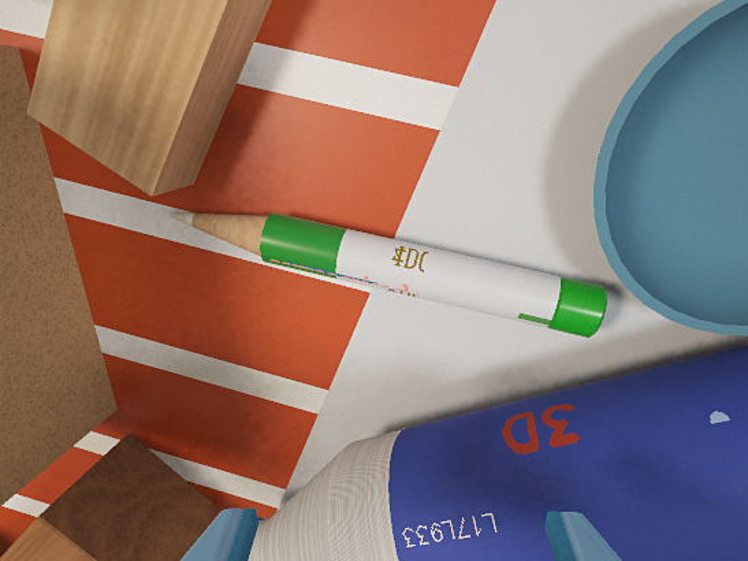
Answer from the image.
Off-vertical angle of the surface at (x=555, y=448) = 23°
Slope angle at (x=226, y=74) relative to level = 90°
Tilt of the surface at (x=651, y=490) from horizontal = 38°
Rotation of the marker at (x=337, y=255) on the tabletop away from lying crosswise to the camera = 10°
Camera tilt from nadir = 22°
